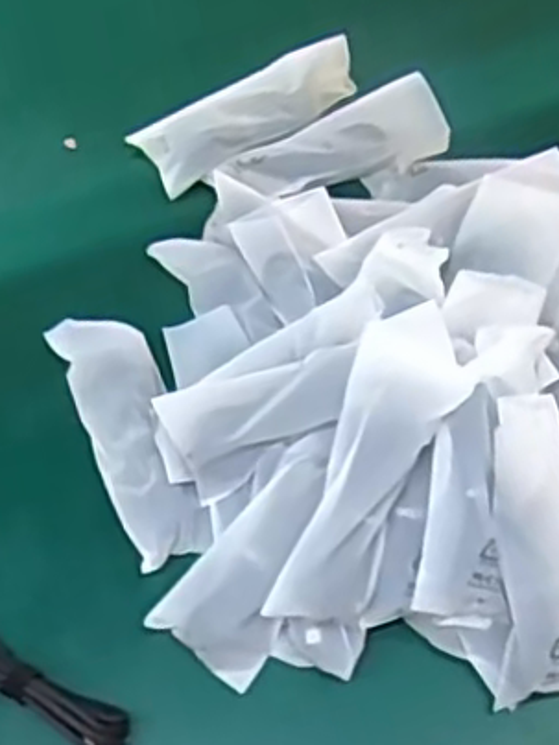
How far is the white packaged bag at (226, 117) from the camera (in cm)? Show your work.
Opposite edges: (154, 165), (350, 65)
Physical span ≈ 14.4 cm
Span in pixels = √((350 - 154)² + (165 - 65)²) = 220 px
Focal length ≈ 1040 px
Depth = focal length × physical span / span in pixels = 1040 × 14.4 / 220 = 68.1 cm
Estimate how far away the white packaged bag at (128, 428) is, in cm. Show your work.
Opposite edges: (87, 320), (183, 553)
Physical span ≈ 14.1 cm
Span in pixels = √((183 - 87)² + (553 - 320)²) = 252 px
Depth = focal length × physical span / span in pixels = 1040 × 14.1 / 252 = 58.2 cm
